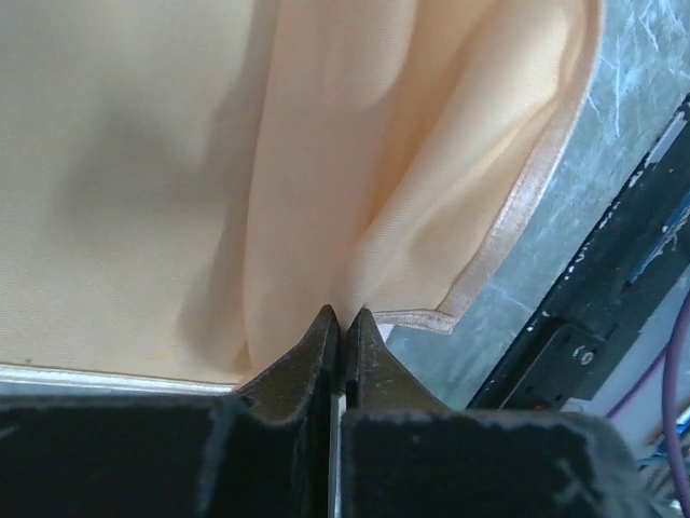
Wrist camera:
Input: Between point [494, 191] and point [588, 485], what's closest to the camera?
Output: point [588, 485]
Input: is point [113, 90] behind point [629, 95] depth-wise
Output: no
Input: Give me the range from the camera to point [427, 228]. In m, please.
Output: 0.163 meters
